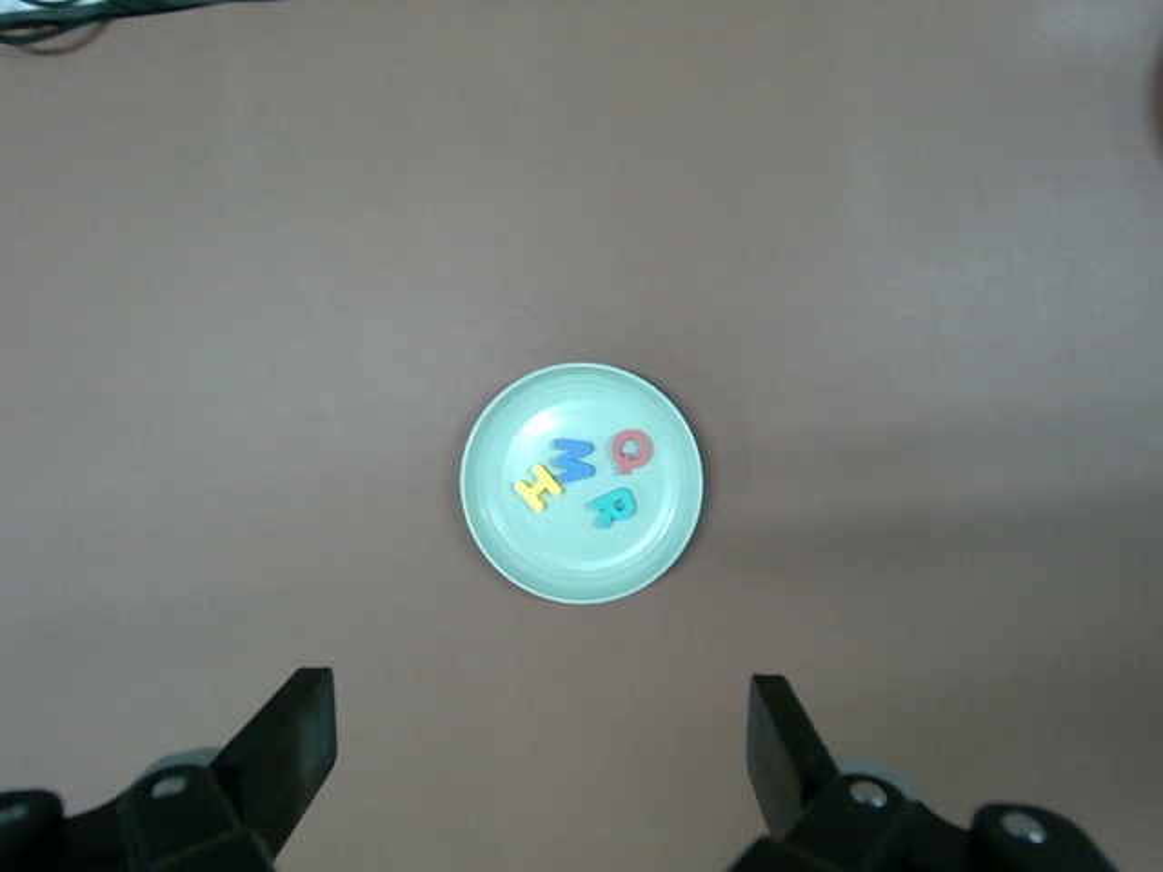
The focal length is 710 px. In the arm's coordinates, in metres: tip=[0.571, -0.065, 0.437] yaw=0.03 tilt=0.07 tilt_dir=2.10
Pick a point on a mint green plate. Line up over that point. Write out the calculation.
Mint green plate: pixel (615, 518)
Spot straight below the gripper: (593, 503)
Error right in the picture ≈ 0.019 m
Error up in the picture ≈ -0.014 m
Picture right, in the arm's axes = (cos(yaw), sin(yaw)) = (cos(0.03), sin(0.03)) = (1.000, 0.030)
Picture up, in the arm's axes = (-sin(yaw), cos(yaw)) = (-0.030, 1.000)
Move = error right × picture right + error up × picture up = 0.019 × (1.000, 0.030) + (-0.014) × (-0.030, 1.000) = (0.019, -0.013) m
Goal = tip + move = (0.571, -0.065) + (0.019, -0.013) = (0.590, -0.078) m
Distance to move = √(0.019² + (-0.013)²) = 0.023 m
Already lined up (within 0.02 m)? 0.023 ≥ 0.02, so no
